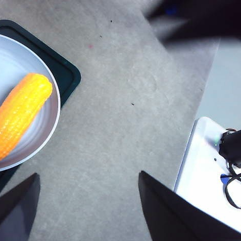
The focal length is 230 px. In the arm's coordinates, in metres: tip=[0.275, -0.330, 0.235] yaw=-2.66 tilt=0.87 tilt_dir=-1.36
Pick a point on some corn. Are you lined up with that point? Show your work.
Corn: at (15, 117)
Where the gripper would land if lowered straight down: (43, 215)
Gap right in the image ≈ -0.051 m
Gap up in the image ≈ 0.108 m
Image right, in the arm's axes = (cos(yaw), sin(yaw)) = (cos(-2.66), sin(-2.66)) = (-0.886, -0.463)
Image up, in the arm's axes = (-sin(yaw), cos(yaw)) = (0.463, -0.886)
Move = gap right · image right + gap up · image up = -0.051 · (-0.886, -0.463) + 0.108 · (0.463, -0.886) = (0.095, -0.072) m
New position = tip + move = (0.275, -0.330) + (0.095, -0.072) = (0.370, -0.402) m
Distance to move = √(0.095² + (-0.072)²) = 0.119 m
Lined up (within 0.02 m)? 0.119 ≥ 0.02, so no
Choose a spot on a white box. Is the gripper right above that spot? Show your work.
White box: at (208, 174)
Where the gripper would land if lowered straight down: (43, 215)
Gap right in the image ≈ 0.296 m
Gap up in the image ≈ 0.080 m
Image right, in the arm's axes = (cos(yaw), sin(yaw)) = (cos(-2.66), sin(-2.66)) = (-0.886, -0.463)
Image up, in the arm's axes = (-sin(yaw), cos(yaw)) = (0.463, -0.886)
Move = gap right · image right + gap up · image up = 0.296 · (-0.886, -0.463) + 0.080 · (0.463, -0.886) = (-0.225, -0.208) m
New position = tip + move = (0.275, -0.330) + (-0.225, -0.208) = (0.050, -0.538) m
Distance to move = √((-0.225)² + (-0.208)²) = 0.306 m
Lined up (within 0.02 m)? 0.306 ≥ 0.02, so no
